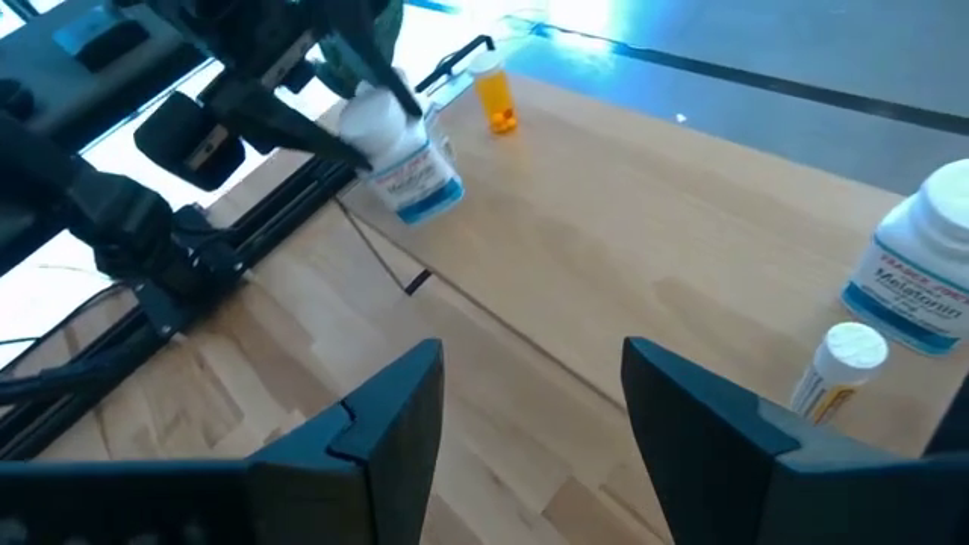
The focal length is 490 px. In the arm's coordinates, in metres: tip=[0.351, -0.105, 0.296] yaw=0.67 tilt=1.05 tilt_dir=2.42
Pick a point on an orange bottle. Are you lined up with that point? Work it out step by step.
Orange bottle: at (497, 99)
Going straight down, the gripper lands at: (620, 512)
Gap right in the picture ~ -0.046 m
Gap up in the picture ~ 0.297 m
Picture right, in the arm's axes = (cos(yaw), sin(yaw)) = (cos(0.67), sin(0.67)) = (0.784, 0.621)
Picture up, in the arm's axes = (-sin(yaw), cos(yaw)) = (-0.621, 0.784)
Move = gap right * picture right + gap up * picture up = -0.046 * (0.784, 0.621) + 0.297 * (-0.621, 0.784) = (-0.221, 0.204) m
Goal = tip + move = (0.351, -0.105) + (-0.221, 0.204) = (0.130, 0.099) m
Distance to move = sqrt((-0.221)**2 + 0.204**2) = 0.301 m
Lined up (within 0.02 m)? 0.301 >= 0.02, so no
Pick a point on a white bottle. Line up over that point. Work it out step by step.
White bottle: at (924, 273)
Going straight down, the gripper lands at: (620, 512)
Gap right in the picture ~ 0.138 m
Gap up in the picture ~ 0.069 m
Picture right, in the arm's axes = (cos(yaw), sin(yaw)) = (cos(0.67), sin(0.67)) = (0.784, 0.621)
Picture up, in the arm's axes = (-sin(yaw), cos(yaw)) = (-0.621, 0.784)
Move = gap right * picture right + gap up * picture up = 0.138 * (0.784, 0.621) + 0.069 * (-0.621, 0.784) = (0.065, 0.140) m
Goal = tip + move = (0.351, -0.105) + (0.065, 0.140) = (0.416, 0.035) m
Distance to move = sqrt(0.065**2 + 0.140**2) = 0.154 m
Lined up before the move (within 0.02 m)? 0.154 >= 0.02, so no
